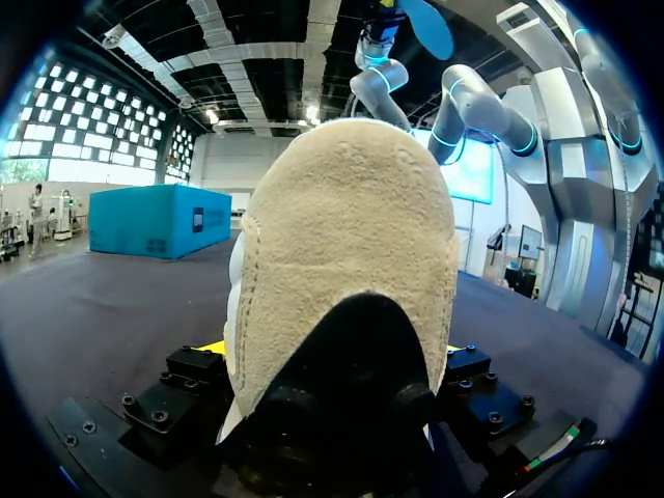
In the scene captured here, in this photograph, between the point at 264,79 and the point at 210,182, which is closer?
the point at 264,79

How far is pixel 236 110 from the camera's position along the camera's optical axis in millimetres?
5066

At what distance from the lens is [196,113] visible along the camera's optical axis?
4564 millimetres

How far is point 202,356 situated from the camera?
0.216ft

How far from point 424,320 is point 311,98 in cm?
629.0

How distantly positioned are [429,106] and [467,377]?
21.375 feet

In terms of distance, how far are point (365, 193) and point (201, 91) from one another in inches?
249.44

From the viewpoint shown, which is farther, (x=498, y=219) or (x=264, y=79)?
(x=264, y=79)

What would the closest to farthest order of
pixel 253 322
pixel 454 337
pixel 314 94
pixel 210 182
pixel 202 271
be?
pixel 253 322 → pixel 454 337 → pixel 202 271 → pixel 314 94 → pixel 210 182

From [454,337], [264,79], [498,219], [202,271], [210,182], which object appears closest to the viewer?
[454,337]

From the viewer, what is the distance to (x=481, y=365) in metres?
0.061

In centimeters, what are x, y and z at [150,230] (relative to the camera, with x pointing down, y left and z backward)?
(-4.3, 33.2, -30.5)

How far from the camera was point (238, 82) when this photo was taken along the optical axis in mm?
3498

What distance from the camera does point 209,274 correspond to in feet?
0.933

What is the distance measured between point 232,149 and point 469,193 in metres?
6.534

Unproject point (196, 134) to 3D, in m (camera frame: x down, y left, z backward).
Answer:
(-3.913, 4.359, -5.404)

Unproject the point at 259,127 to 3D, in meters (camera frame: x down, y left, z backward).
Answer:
(-3.967, 2.192, -5.779)

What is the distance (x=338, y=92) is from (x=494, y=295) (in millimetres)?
6447

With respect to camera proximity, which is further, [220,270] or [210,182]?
[210,182]

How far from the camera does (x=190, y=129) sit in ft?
16.665

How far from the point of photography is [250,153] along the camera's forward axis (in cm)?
594.0

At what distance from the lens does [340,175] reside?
0.057m

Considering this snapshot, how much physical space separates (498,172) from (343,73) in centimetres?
418.0
